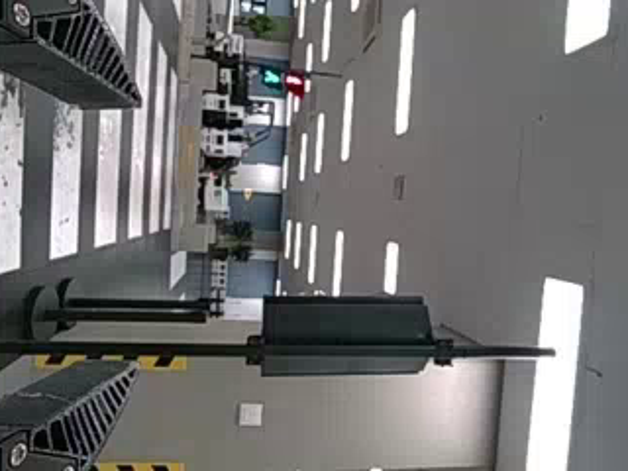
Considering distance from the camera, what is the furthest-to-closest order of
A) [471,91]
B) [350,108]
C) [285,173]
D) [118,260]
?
[285,173] > [350,108] > [118,260] > [471,91]

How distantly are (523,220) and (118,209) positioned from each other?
2941mm

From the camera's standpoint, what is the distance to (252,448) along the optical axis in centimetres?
228.8

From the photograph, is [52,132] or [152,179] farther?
[152,179]

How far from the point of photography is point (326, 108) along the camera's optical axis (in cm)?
776.7

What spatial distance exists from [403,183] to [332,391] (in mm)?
2454

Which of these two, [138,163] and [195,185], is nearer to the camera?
[138,163]

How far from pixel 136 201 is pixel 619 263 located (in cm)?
366.9

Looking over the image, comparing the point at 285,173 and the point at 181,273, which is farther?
the point at 285,173

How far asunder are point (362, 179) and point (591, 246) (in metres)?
3.71

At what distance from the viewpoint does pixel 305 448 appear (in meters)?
2.33

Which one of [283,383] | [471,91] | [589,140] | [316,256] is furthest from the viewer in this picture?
[316,256]

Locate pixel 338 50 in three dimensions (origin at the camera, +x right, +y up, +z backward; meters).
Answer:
(0.408, 3.152, -7.189)

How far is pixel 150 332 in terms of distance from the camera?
2.37m

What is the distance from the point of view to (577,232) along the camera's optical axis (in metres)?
2.07

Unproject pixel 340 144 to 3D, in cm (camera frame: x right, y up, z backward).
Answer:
(41.1, 145.1, -676.0)

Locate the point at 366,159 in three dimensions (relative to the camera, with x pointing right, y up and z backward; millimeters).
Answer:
(656, 967, -5456)

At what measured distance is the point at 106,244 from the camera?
3145 mm

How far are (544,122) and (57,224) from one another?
107.10 inches

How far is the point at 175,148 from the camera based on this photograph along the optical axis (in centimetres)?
589.5

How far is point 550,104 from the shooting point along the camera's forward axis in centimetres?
229.3

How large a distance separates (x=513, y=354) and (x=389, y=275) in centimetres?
270.0

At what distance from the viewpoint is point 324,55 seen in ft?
26.89
